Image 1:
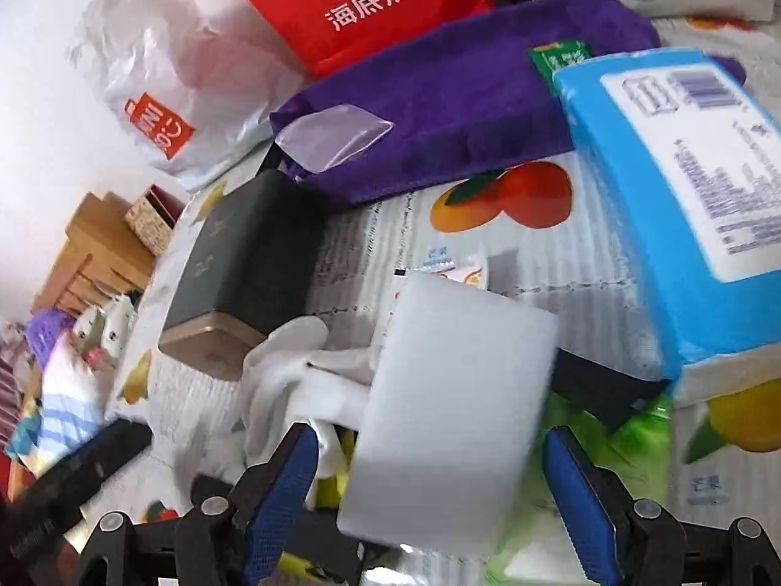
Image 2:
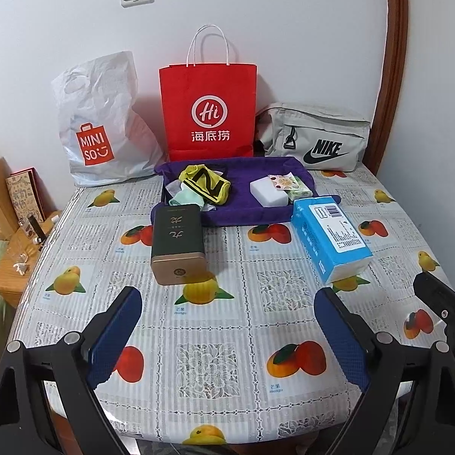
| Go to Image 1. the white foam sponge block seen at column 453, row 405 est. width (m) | 0.05 |
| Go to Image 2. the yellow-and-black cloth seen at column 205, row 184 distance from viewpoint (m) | 0.47 |
